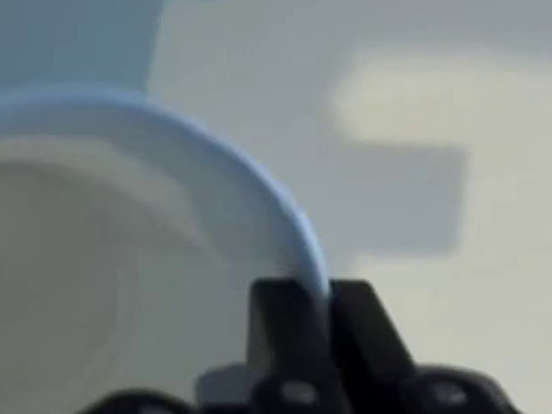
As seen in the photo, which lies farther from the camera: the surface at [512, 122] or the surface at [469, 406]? the surface at [512, 122]
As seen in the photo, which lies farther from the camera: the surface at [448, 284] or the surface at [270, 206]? the surface at [448, 284]
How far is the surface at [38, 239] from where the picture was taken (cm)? 25.2cm
